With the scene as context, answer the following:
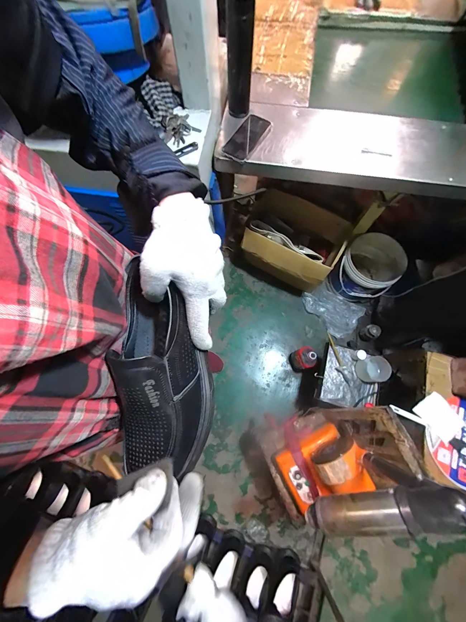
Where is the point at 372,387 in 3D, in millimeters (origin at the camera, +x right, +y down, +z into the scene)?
(564, 307, 965)

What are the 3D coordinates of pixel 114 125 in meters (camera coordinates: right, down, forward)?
(-0.123, -0.192, 0.248)

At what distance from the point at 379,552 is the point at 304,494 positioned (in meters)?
0.75

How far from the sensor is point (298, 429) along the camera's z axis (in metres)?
0.87

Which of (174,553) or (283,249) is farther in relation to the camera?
(283,249)

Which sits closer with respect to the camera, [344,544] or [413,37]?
[413,37]

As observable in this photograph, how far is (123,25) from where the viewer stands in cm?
42.3

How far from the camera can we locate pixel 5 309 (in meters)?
0.14

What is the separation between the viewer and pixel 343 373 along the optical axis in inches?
37.69

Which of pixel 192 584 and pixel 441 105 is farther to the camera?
pixel 441 105

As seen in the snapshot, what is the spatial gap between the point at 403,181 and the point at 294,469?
0.91m

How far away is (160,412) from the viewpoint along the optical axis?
0.26 m

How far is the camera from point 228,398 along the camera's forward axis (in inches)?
43.31

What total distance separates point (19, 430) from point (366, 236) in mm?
1370

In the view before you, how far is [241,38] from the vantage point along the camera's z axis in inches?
23.08

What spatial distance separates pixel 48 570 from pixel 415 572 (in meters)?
1.60

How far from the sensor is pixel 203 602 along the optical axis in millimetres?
195

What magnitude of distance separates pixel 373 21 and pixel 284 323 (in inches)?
48.38

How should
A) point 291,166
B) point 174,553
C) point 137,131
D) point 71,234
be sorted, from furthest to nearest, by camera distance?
point 291,166 → point 137,131 → point 174,553 → point 71,234

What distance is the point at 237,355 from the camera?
1.26m

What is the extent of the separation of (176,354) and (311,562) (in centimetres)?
133.3

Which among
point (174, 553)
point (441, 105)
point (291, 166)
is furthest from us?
point (441, 105)

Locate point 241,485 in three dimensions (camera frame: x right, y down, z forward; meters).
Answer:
(0.037, 0.809, 1.113)
